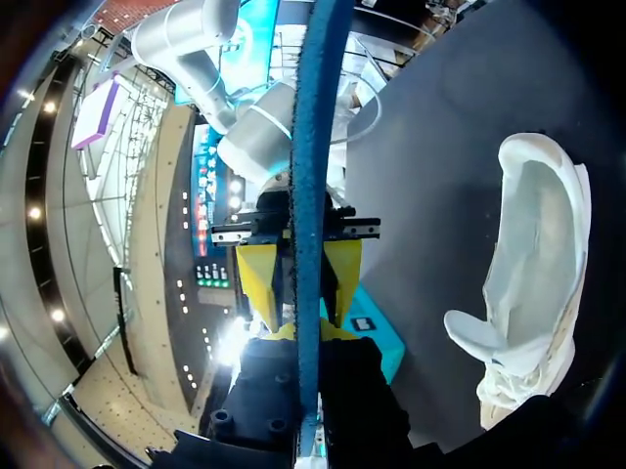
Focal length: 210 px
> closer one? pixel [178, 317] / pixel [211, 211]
pixel [178, 317]
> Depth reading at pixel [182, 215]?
5.50m
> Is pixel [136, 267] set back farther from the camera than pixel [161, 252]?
no
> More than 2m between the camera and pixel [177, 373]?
yes
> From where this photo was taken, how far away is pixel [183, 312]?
5.07m
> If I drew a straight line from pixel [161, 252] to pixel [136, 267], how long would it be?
0.96m
